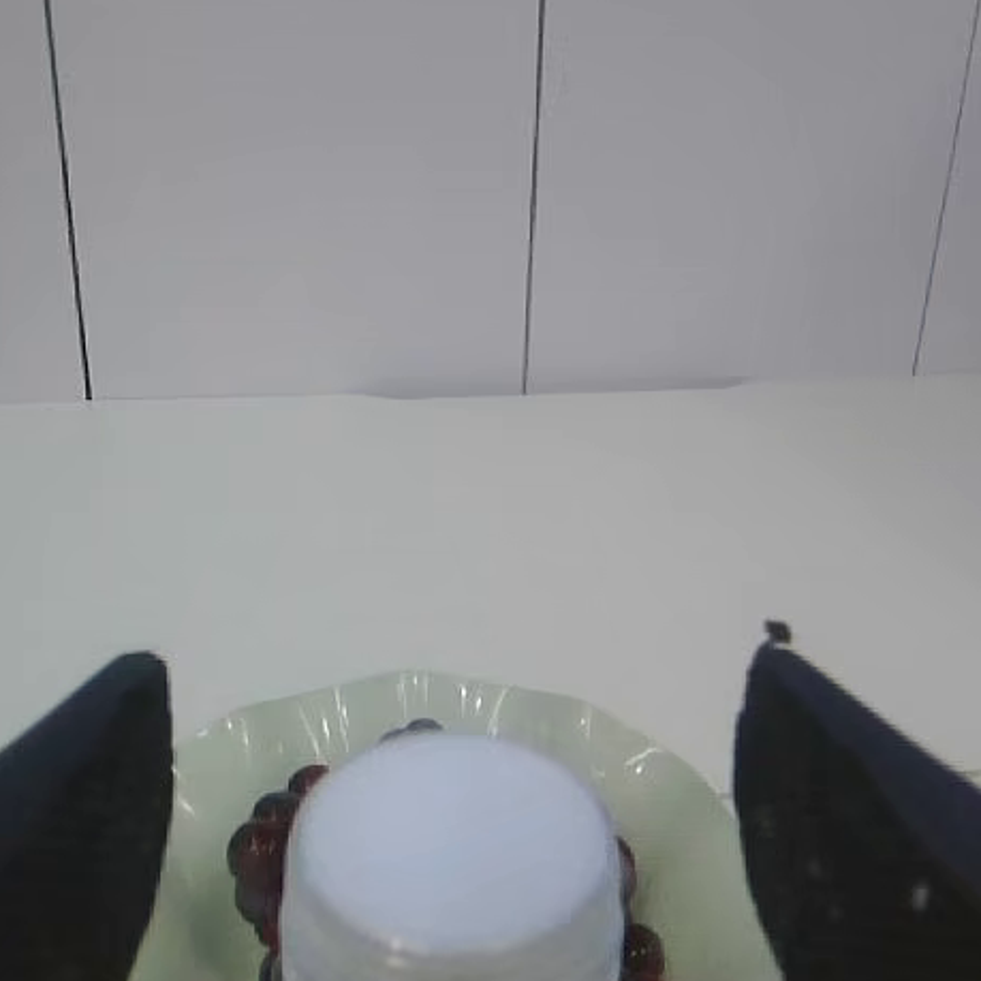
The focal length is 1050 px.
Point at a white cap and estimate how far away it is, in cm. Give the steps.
Pixel: (452, 860)
Endpoints: (285, 859), (623, 859)
Apparent size = 623 - 285 = 338 px
Real size ~ 3.8 cm
Distance from the camera = focal length * real size / apparent size = 1050 * 3.8 / 338 = 11.8 cm
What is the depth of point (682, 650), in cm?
54.7
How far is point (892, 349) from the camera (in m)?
1.030
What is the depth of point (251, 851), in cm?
30.3
